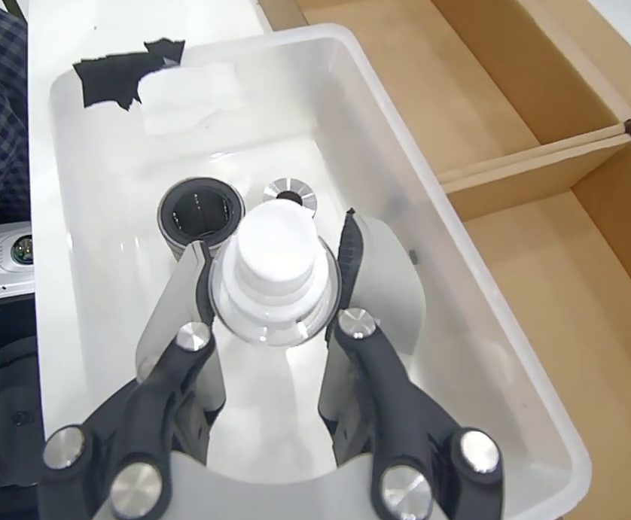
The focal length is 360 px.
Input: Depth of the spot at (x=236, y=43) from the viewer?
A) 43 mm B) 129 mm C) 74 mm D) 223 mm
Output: D
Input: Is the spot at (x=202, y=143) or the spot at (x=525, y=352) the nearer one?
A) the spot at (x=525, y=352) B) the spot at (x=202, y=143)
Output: A
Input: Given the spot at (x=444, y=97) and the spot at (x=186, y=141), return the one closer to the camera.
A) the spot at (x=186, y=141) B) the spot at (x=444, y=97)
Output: A
